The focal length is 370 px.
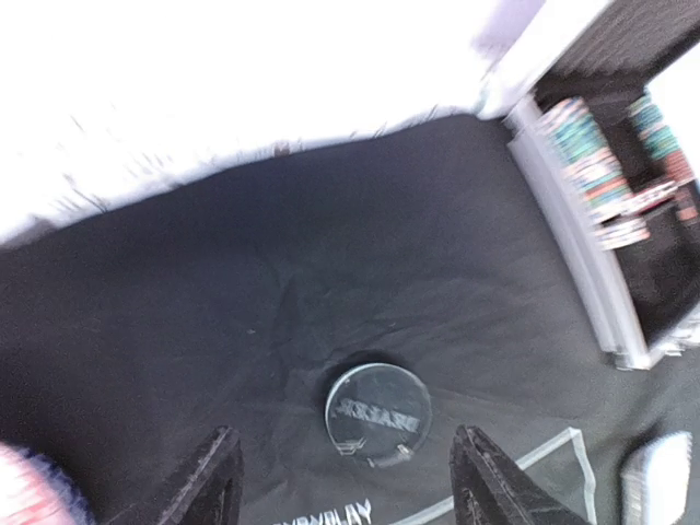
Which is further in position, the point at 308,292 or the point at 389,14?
the point at 389,14

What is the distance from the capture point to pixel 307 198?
0.220 m

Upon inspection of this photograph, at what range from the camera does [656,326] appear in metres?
0.197

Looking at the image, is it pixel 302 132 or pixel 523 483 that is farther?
pixel 302 132

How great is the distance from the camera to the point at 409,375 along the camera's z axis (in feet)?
0.666

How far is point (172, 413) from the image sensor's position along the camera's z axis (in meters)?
0.182

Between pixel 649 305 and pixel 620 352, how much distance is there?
0.047m

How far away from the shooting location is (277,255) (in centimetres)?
21.0

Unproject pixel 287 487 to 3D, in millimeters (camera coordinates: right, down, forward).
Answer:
(-34, 130, 182)

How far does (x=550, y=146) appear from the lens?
0.712 feet

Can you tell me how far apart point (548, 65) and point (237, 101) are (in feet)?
0.677

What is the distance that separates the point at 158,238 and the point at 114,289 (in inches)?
1.62

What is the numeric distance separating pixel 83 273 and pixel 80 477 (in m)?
0.130

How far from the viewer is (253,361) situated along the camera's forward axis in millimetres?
196

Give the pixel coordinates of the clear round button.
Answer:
(377, 413)

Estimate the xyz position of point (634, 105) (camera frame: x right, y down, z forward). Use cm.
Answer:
(26.5, -14.0, 25.3)

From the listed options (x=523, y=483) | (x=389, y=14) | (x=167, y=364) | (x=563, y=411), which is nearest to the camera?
(x=523, y=483)

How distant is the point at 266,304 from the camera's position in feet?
0.668
